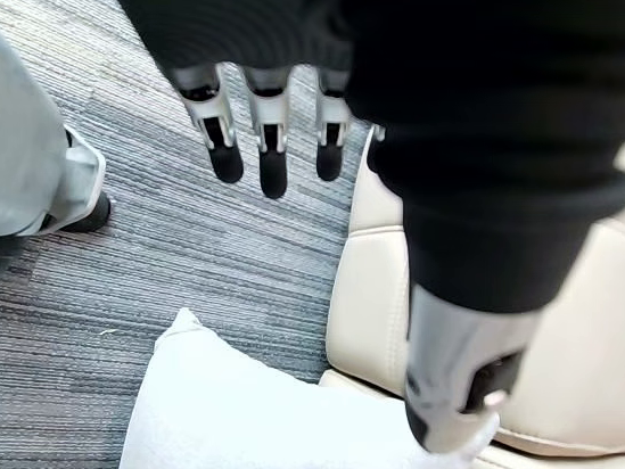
farther from lens, the spot at pixel 30,426 or the spot at pixel 568,338: spot at pixel 30,426
farther from viewpoint the spot at pixel 284,30 vs the spot at pixel 595,443: spot at pixel 595,443
closest to lens, the spot at pixel 221,165 or the spot at pixel 486,429: spot at pixel 221,165
camera range to the spot at pixel 552,280 (millimetres): 61
